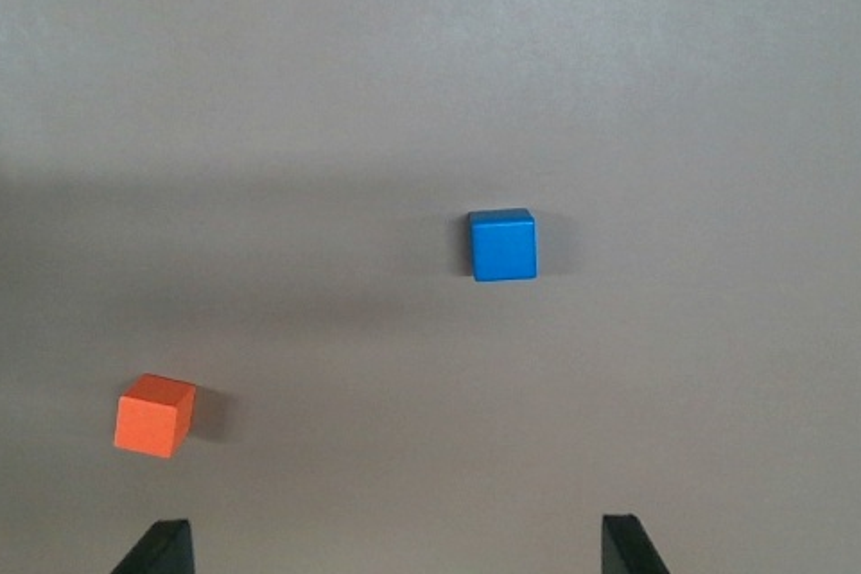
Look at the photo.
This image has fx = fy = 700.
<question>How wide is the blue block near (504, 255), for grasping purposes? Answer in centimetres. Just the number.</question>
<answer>4.9</answer>
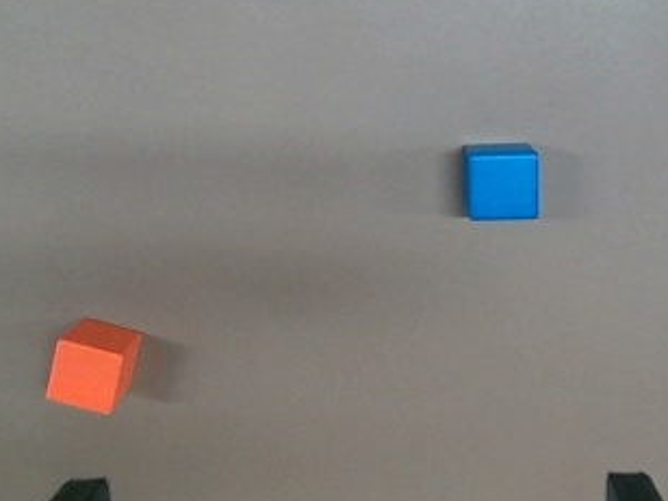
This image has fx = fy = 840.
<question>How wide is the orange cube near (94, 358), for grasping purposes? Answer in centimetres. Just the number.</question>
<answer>5.8</answer>
